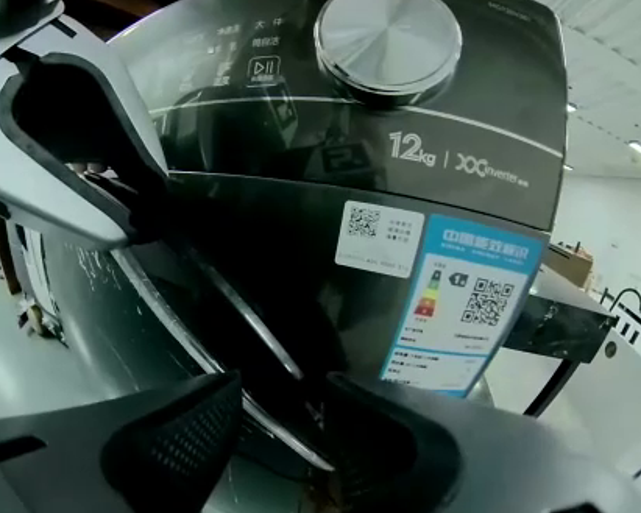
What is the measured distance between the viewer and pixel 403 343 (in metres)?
0.138

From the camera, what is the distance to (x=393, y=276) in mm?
128

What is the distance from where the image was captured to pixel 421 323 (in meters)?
0.132

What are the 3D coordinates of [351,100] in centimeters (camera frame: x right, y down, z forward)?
(1.8, -7.7, 10.7)

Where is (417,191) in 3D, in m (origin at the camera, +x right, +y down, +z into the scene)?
(0.048, -0.032, 0.114)

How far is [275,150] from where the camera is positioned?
12.1cm

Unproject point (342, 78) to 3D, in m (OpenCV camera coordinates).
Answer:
(0.013, -0.080, 0.093)

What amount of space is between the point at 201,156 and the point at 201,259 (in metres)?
0.066

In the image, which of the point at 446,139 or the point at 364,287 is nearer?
the point at 446,139

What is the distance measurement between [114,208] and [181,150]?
6.9 cm

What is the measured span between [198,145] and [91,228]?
3.33 inches

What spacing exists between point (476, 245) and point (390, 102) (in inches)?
3.24

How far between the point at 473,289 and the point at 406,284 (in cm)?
3.8

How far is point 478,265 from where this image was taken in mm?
119

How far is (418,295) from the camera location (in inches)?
5.05

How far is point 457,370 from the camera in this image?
0.138m

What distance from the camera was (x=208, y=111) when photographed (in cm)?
12.1

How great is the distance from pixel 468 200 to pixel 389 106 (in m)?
0.060

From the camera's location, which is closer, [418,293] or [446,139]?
[446,139]

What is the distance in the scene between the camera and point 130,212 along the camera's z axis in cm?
9.3
